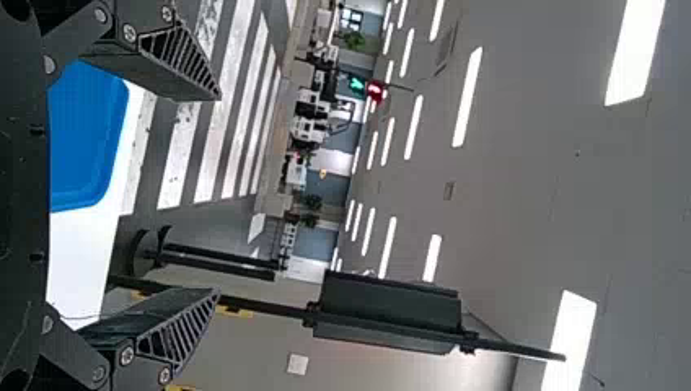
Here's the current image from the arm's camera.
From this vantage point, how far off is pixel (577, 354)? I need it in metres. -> 1.9 m.
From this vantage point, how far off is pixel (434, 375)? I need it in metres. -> 2.3 m.
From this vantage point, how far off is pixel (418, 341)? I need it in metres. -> 1.6 m.
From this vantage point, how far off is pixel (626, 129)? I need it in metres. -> 2.0 m.
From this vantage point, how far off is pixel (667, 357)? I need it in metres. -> 1.5 m.
